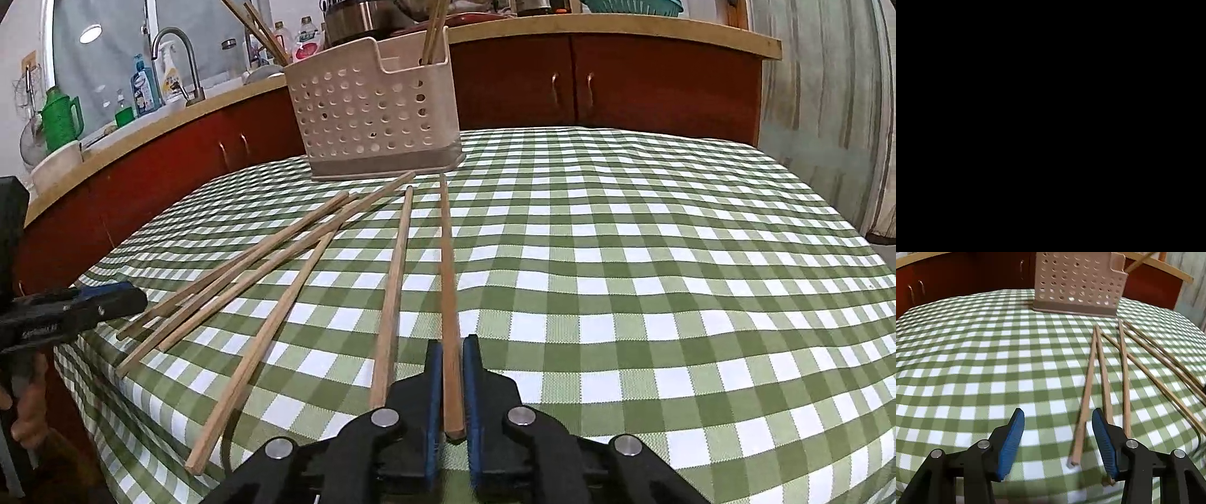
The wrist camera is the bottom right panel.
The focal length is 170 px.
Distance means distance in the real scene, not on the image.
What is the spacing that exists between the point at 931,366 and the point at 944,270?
0.67 metres

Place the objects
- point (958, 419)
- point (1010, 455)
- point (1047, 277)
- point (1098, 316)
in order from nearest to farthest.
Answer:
point (1010, 455) < point (958, 419) < point (1047, 277) < point (1098, 316)

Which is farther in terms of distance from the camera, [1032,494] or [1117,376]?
[1117,376]

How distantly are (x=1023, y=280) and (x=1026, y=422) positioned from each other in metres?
0.77

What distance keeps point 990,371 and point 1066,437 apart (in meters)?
0.11

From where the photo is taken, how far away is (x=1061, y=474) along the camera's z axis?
10.9 centimetres

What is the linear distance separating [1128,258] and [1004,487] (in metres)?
0.80

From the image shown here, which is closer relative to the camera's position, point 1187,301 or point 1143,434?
point 1143,434

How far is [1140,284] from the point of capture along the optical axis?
1.906ft

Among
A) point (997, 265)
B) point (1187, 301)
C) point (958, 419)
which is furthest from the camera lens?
point (1187, 301)

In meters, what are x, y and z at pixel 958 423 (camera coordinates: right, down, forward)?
(-0.084, 0.042, 0.131)

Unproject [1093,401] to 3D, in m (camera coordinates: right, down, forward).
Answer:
(0.042, 0.024, 0.162)

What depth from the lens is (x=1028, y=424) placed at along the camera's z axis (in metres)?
0.14

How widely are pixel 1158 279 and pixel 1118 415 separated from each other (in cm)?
73.6

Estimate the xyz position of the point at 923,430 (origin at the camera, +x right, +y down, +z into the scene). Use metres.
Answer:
(-0.121, 0.050, 0.117)

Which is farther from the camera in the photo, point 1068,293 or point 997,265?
point 997,265

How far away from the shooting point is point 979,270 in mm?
689

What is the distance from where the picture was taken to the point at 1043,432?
13.6cm

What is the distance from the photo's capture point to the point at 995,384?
168 mm

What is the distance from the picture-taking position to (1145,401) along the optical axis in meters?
0.17

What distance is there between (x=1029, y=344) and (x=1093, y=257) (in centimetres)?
19.5

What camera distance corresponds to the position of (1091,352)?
0.22 meters

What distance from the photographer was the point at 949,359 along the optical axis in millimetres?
191
